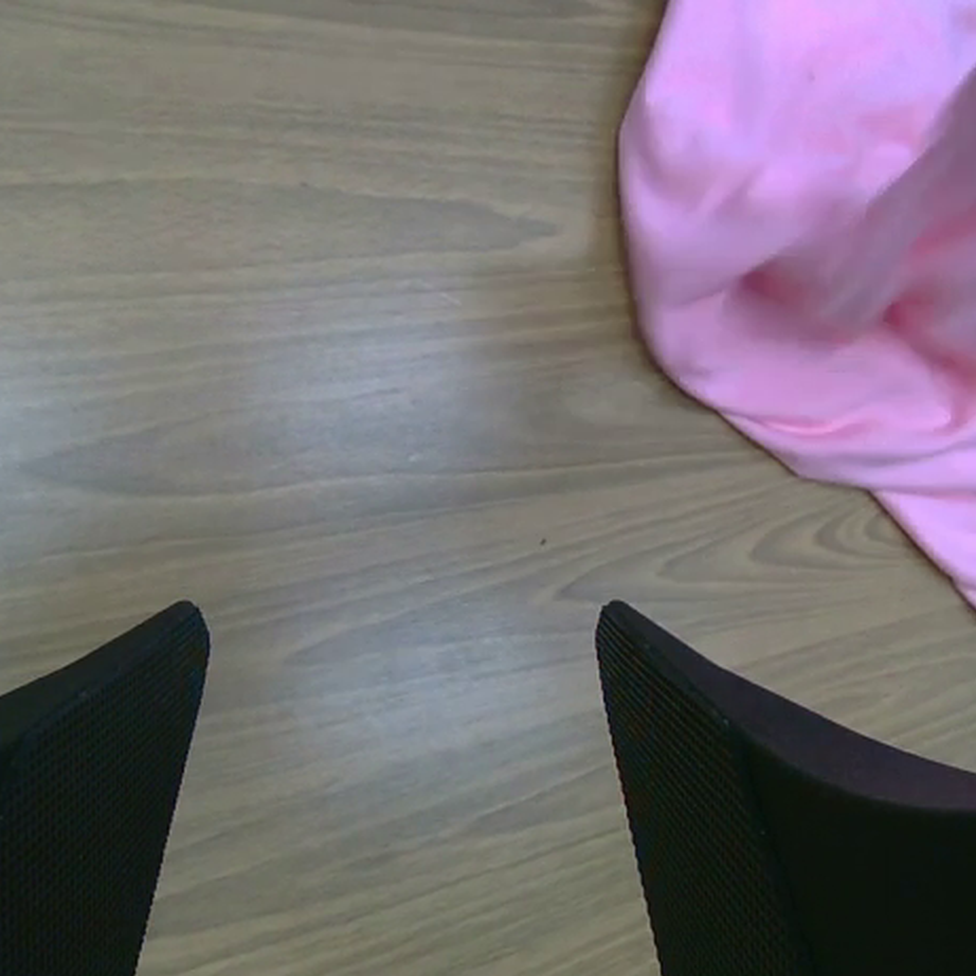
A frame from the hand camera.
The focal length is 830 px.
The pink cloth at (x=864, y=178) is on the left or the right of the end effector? right
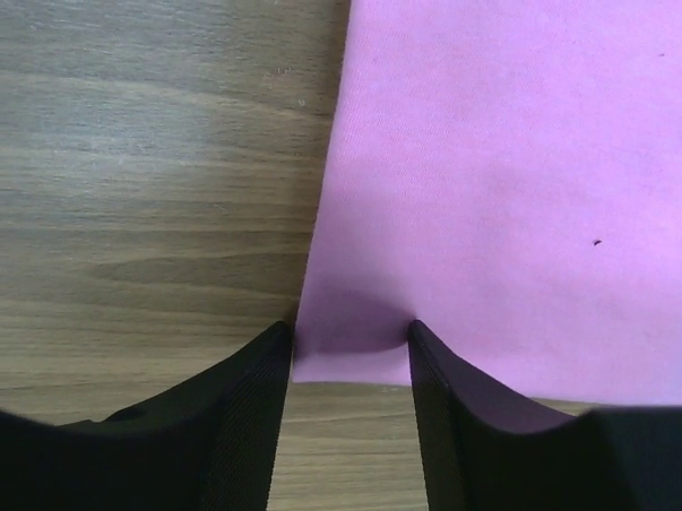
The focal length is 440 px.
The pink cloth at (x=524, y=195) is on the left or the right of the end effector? right
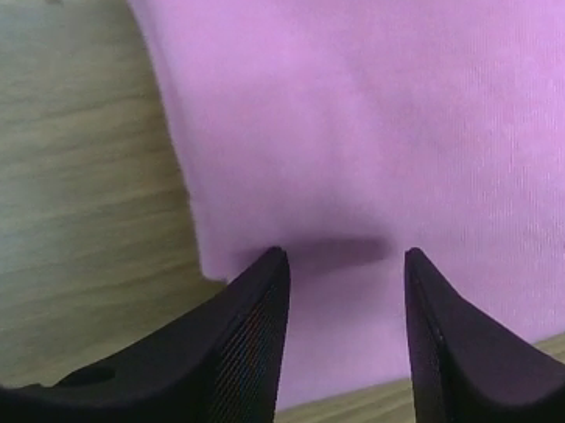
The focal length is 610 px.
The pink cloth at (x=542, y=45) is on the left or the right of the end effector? right
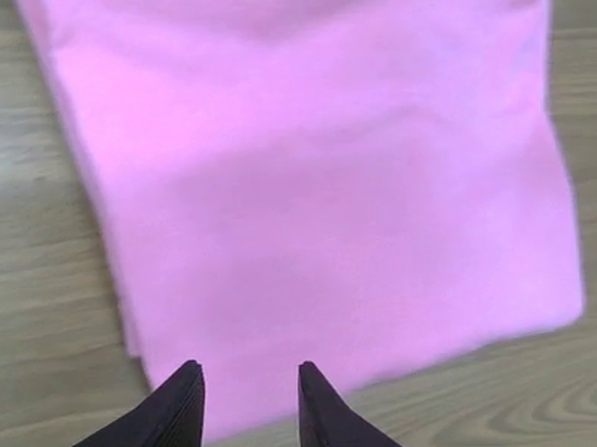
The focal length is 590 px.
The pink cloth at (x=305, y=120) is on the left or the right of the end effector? right
